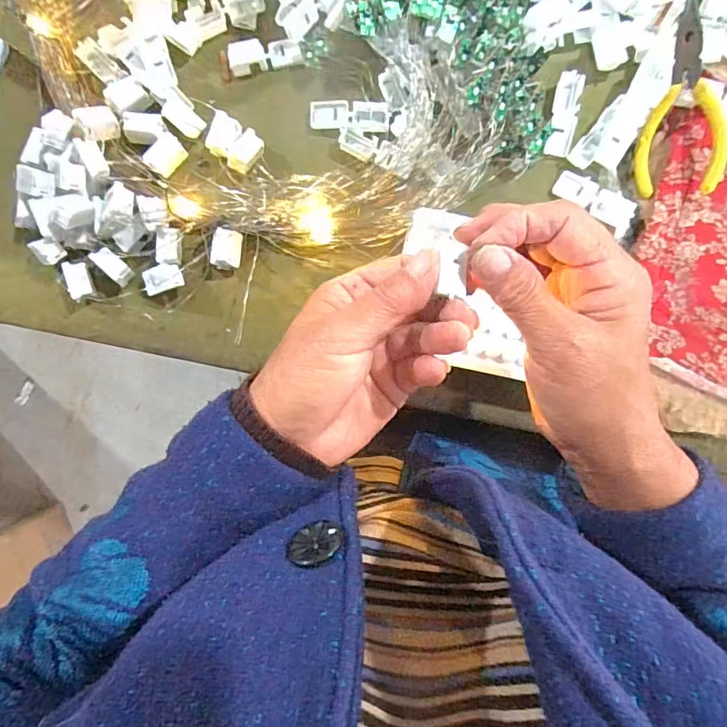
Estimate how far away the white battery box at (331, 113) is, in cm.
33.4
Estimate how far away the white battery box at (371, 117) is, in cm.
33.3
